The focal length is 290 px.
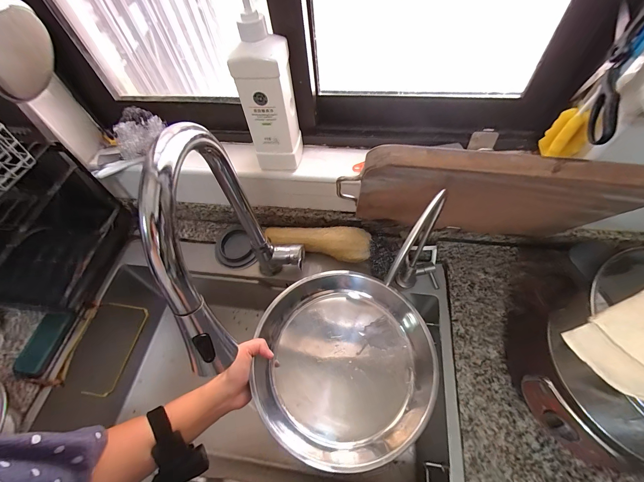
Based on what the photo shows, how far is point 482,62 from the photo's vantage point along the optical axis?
2.673 ft

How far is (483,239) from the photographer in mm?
625

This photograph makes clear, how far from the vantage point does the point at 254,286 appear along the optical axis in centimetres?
69.8

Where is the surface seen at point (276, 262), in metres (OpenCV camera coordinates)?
(-0.093, 0.043, 0.595)

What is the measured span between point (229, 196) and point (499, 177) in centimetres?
35.0

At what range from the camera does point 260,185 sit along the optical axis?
1.977ft

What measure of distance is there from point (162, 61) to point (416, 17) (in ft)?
4.80

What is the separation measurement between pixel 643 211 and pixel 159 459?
2.869 ft

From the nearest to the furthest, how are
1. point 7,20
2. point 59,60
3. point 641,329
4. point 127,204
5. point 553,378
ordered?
1. point 641,329
2. point 553,378
3. point 7,20
4. point 59,60
5. point 127,204

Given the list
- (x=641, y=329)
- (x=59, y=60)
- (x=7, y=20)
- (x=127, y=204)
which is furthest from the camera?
(x=127, y=204)

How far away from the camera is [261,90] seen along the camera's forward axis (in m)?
0.44

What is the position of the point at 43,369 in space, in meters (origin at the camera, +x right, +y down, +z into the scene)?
(-0.533, 0.247, 0.561)

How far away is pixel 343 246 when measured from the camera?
587mm

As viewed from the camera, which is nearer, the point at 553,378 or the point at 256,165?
the point at 553,378

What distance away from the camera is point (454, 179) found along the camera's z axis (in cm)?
35.9

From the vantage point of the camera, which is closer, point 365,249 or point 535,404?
point 535,404

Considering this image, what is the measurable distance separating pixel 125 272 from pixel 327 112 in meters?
0.59

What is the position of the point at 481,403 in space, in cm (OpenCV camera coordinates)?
(26.2, 26.8, 48.2)

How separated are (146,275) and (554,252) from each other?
0.91 metres

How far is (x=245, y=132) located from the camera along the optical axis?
2.051 ft

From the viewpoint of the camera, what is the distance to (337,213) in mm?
642

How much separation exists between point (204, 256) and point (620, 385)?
694 millimetres
